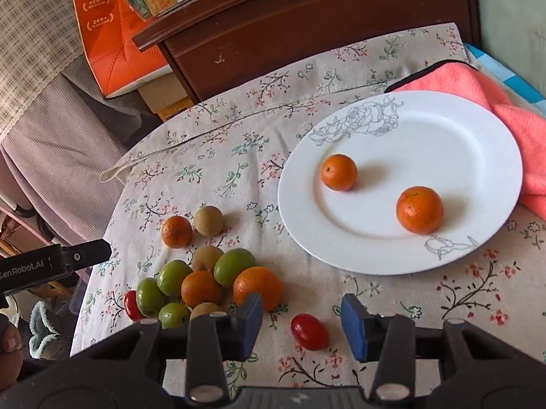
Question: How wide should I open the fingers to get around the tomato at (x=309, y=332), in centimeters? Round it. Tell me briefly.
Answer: About 2 cm across.

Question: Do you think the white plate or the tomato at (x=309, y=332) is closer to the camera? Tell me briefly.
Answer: The tomato is nearer.

